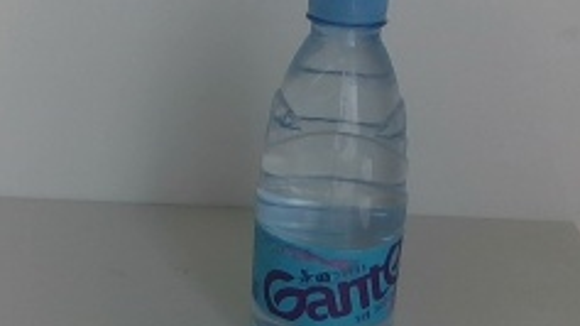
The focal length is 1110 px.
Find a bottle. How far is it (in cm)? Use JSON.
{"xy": [331, 172], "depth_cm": 47.2}
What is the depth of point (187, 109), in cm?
63.8
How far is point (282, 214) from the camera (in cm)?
48.1
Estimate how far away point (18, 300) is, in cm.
54.4
